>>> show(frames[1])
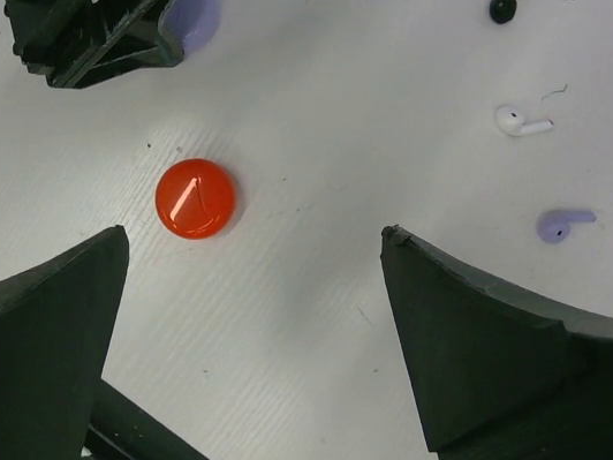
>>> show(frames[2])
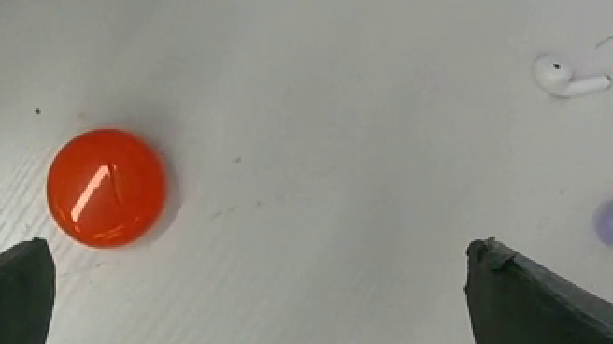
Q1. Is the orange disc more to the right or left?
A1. left

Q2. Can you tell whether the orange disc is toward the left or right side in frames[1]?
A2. left

